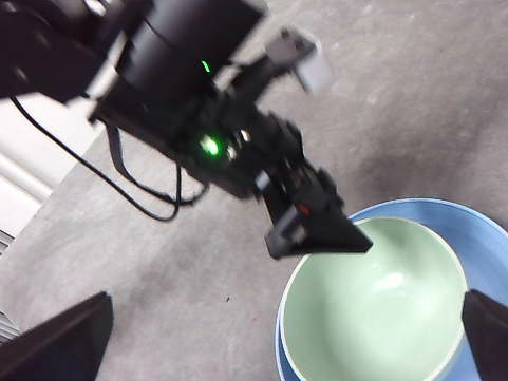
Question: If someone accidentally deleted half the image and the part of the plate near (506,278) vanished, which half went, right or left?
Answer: Right

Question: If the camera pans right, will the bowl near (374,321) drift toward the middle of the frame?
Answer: Yes

